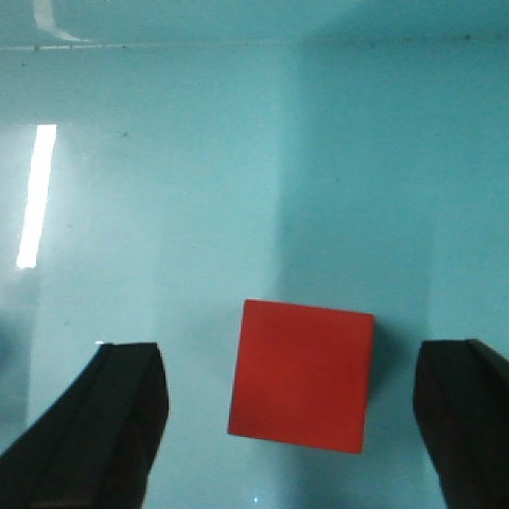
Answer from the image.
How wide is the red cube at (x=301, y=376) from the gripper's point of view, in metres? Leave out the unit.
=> 0.035
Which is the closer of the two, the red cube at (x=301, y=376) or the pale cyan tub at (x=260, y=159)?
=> red cube
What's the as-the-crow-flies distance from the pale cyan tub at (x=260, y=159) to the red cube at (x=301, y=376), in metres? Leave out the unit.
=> 0.079
